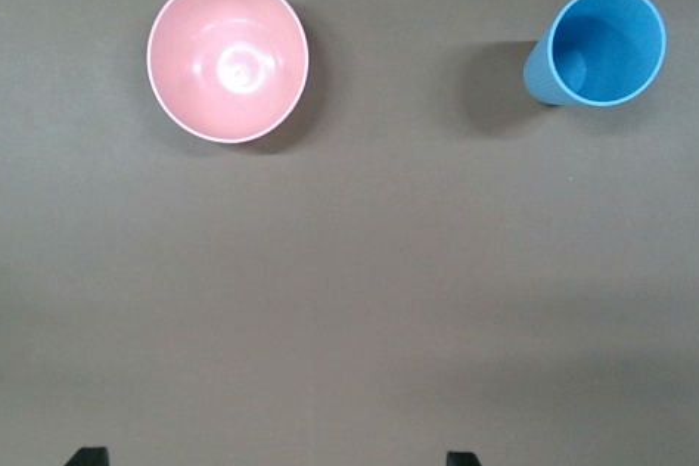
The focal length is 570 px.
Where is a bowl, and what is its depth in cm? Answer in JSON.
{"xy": [226, 47], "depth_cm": 50.9}
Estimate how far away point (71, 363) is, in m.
0.573
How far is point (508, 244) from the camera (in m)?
0.530
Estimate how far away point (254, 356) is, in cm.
55.9
